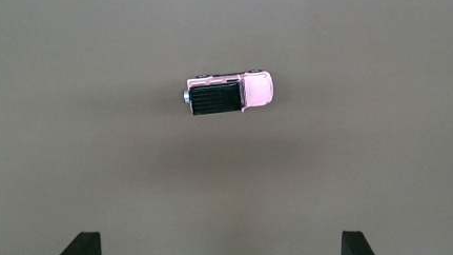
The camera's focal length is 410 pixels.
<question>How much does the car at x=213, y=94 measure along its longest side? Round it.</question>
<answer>approximately 13 cm</answer>
